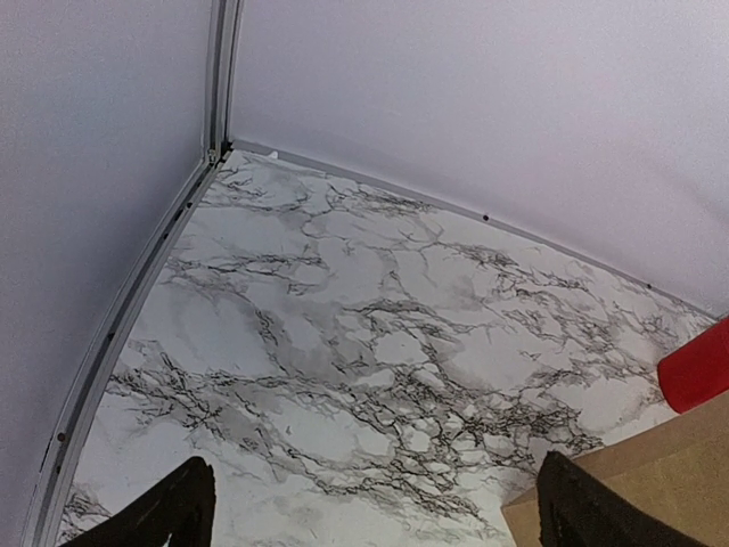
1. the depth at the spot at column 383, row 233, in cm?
Roughly 48.6 cm.
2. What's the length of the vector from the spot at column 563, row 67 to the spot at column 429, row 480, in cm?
Roughly 49.7 cm.
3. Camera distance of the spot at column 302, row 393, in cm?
Roughly 33.7 cm.
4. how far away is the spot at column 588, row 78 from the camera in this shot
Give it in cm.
Roughly 39.6 cm.
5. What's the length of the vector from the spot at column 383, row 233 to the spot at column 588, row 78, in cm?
Roughly 34.6 cm.
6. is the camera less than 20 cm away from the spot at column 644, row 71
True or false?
False.
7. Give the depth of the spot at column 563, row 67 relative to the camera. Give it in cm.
Roughly 39.5 cm.
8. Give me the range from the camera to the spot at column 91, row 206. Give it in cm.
Roughly 28.6 cm.
